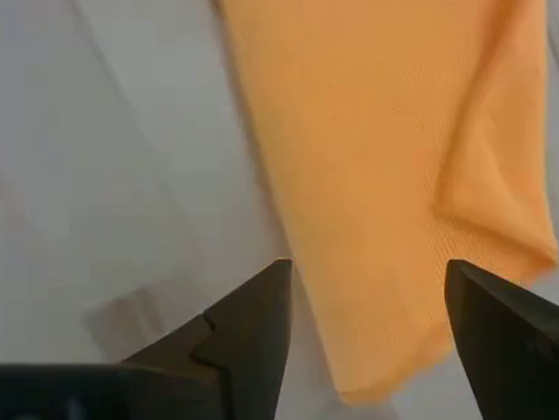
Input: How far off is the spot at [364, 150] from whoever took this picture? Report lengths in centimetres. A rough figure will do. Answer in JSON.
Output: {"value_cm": 18}
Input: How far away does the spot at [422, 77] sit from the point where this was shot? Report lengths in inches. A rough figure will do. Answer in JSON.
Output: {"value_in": 7}
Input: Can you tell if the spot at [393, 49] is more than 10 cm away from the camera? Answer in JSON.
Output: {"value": true}
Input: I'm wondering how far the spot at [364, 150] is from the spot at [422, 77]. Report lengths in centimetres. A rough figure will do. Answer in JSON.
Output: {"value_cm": 4}
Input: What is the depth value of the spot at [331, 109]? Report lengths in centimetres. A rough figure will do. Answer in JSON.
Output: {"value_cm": 18}
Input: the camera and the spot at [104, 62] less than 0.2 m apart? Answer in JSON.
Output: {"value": true}
